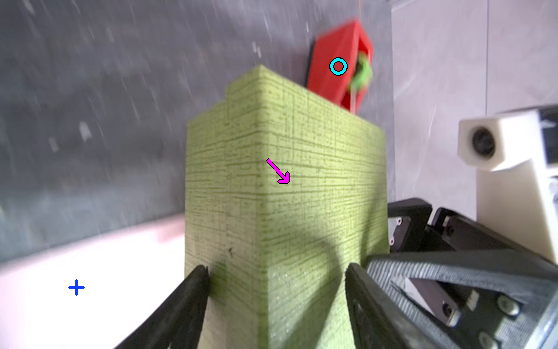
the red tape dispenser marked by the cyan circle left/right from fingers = Right by 3 in.
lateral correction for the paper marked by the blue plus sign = Left.
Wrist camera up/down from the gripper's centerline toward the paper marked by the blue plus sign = Down.
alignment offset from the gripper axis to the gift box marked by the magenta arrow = Right by 0 in / up by 2 in.
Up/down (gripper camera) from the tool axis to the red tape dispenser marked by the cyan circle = Up.
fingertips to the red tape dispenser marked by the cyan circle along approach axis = 8 in.
